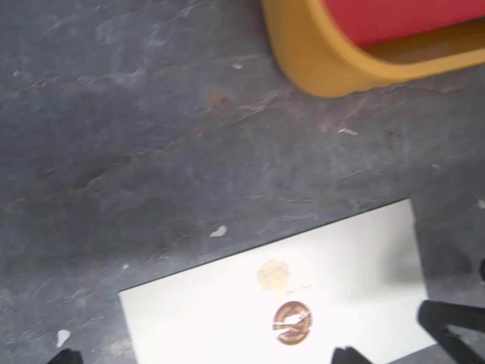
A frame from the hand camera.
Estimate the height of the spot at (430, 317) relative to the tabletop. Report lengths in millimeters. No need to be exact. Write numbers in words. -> thirty-eight millimetres
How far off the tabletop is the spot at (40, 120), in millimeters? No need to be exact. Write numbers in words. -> zero millimetres
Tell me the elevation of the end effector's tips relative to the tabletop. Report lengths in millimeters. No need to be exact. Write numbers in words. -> eighty-seven millimetres
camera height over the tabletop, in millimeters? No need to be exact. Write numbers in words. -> one hundred seventy-nine millimetres
